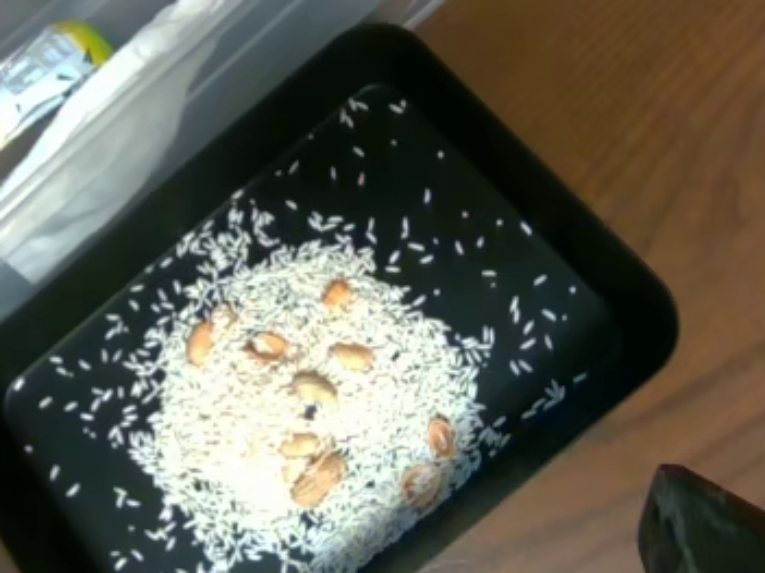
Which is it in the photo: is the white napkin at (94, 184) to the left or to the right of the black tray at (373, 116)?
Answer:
left
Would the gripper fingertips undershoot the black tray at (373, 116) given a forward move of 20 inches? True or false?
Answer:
false
